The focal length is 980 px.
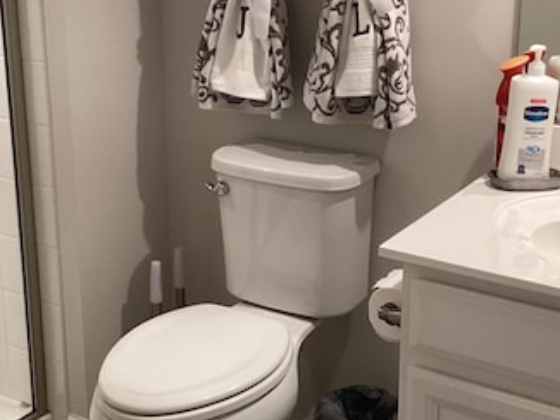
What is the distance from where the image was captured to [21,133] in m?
2.32

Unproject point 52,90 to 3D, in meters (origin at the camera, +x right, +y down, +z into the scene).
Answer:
(-0.52, -0.28, 2.24)

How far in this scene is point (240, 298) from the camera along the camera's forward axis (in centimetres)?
235

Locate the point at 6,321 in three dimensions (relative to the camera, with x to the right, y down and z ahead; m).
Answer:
(-0.71, 0.29, 2.57)

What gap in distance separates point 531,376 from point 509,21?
768 millimetres

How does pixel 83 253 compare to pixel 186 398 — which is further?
pixel 83 253

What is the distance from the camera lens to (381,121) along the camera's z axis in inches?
80.6

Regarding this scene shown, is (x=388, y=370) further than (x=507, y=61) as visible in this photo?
Yes

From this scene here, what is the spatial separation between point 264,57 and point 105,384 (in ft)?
2.57

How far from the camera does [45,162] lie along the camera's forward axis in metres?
2.33

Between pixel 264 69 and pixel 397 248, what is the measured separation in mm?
703

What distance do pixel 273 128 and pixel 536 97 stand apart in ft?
2.41

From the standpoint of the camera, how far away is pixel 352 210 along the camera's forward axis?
218cm

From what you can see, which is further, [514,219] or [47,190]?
[47,190]

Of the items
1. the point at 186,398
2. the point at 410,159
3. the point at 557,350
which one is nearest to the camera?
the point at 557,350

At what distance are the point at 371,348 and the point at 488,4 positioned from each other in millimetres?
886

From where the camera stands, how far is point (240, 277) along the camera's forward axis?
231 cm

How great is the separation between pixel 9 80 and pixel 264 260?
733mm

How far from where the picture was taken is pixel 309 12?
7.36 ft

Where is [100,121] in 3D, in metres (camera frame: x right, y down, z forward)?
(-0.43, -0.21, 2.35)

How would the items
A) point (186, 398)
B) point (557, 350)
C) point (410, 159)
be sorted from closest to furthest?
1. point (557, 350)
2. point (186, 398)
3. point (410, 159)

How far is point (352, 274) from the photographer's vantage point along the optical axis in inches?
87.9

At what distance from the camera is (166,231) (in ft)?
8.68
